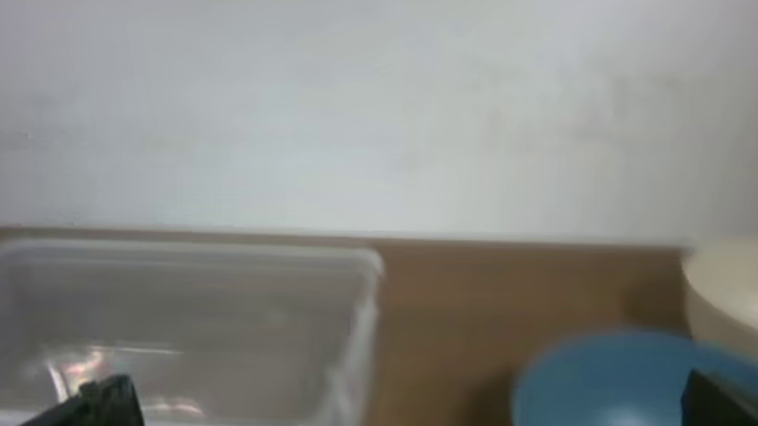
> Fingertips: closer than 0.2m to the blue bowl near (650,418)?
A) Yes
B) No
B
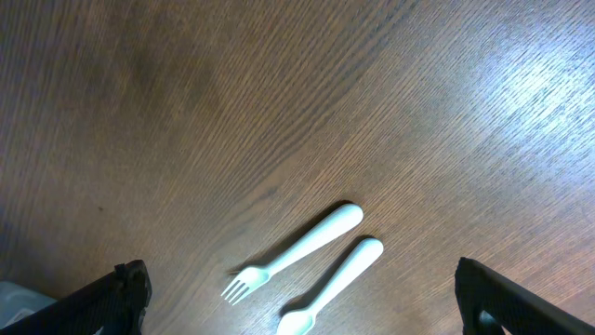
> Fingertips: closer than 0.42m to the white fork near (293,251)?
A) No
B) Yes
B
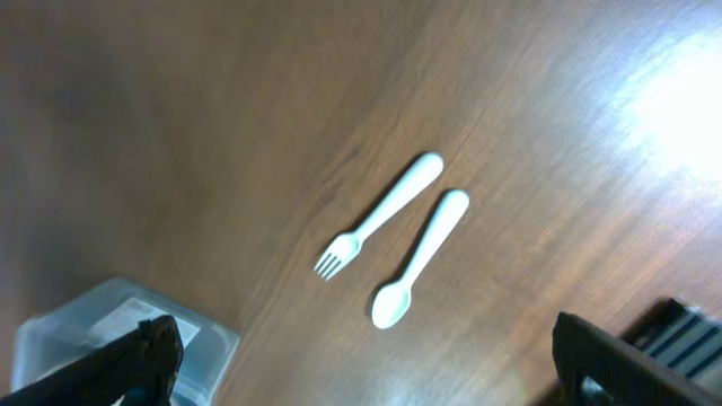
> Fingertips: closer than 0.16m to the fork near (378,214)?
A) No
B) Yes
A
